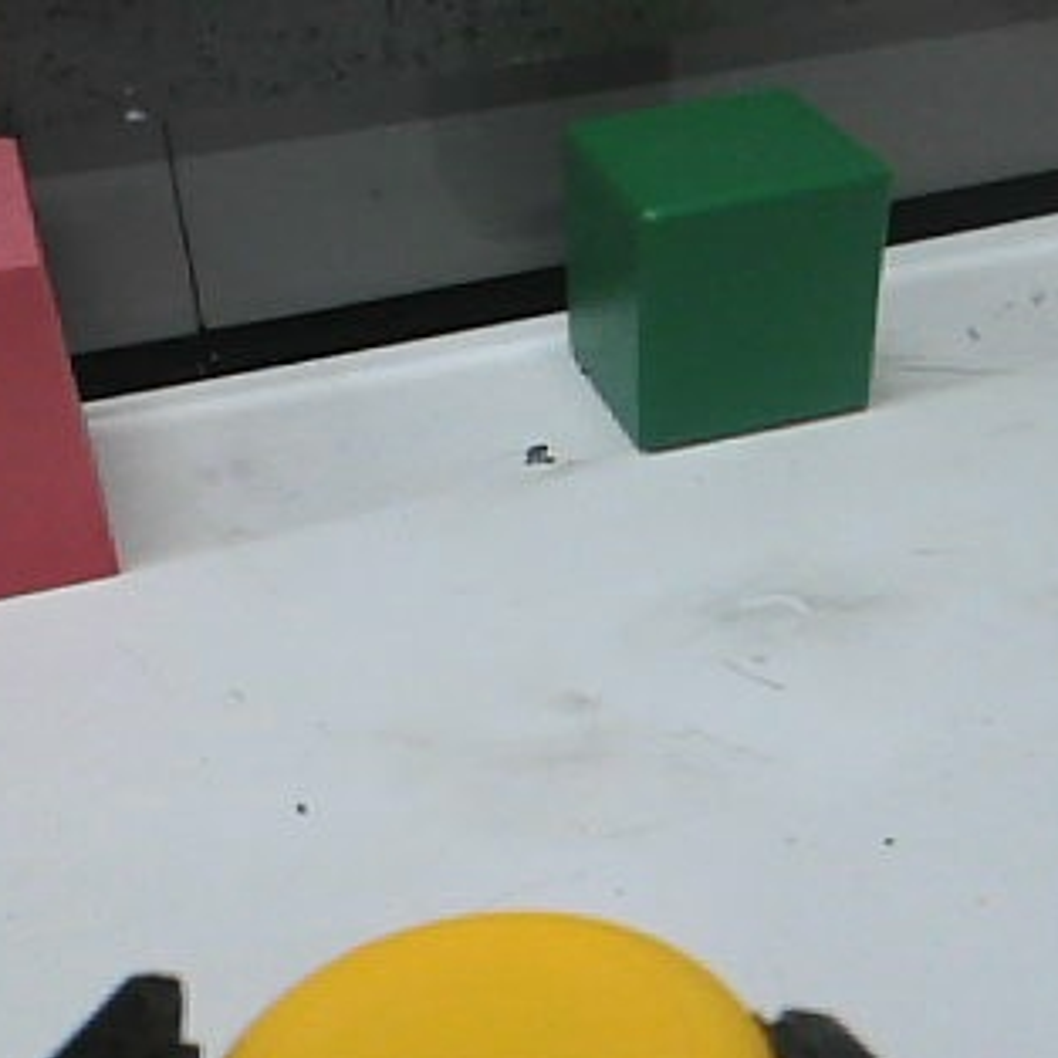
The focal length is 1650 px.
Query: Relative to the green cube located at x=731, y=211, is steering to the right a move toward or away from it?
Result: toward
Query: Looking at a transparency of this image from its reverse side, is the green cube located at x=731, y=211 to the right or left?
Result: left
